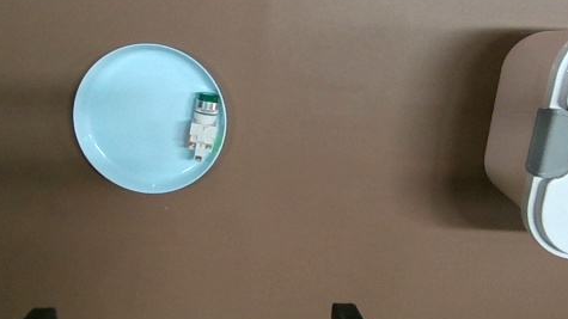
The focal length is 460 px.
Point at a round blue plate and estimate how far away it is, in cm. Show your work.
Position in the image: (135, 97)
Endpoints: (73, 118), (225, 118)
Size in the image = 225 − 73 = 152 px
Actual size ≈ 18.5 cm
Depth = focal length × actual size / size in the image = 460 × 18.5 / 152 = 56.0 cm
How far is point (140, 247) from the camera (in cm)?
62.2
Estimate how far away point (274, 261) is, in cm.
62.5
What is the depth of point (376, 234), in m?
0.613
